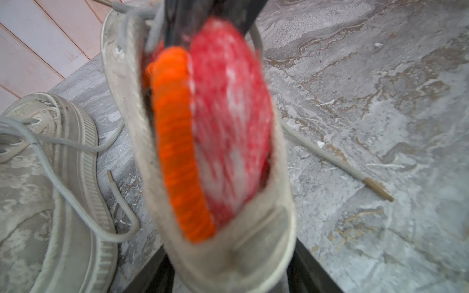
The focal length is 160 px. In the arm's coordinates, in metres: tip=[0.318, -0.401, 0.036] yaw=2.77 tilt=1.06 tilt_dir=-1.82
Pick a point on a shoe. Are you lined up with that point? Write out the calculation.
Shoe: at (59, 255)
Where the gripper would land, going straight down: (237, 246)
Gap right in the picture ≈ -0.101 m
Gap up in the picture ≈ -0.006 m
Picture right, in the arm's axes = (cos(yaw), sin(yaw)) = (cos(2.77), sin(2.77)) = (-0.932, 0.363)
Picture up, in the arm's axes = (-sin(yaw), cos(yaw)) = (-0.363, -0.932)
Move = gap right × picture right + gap up × picture up = -0.101 × (-0.932, 0.363) + (-0.006) × (-0.363, -0.932) = (0.096, -0.031) m
Target = tip + move = (0.318, -0.401) + (0.096, -0.031) = (0.414, -0.432) m
Length of the move = √(0.096² + (-0.031)²) = 0.101 m
Lined up (within 0.02 m)? 0.101 ≥ 0.02, so no
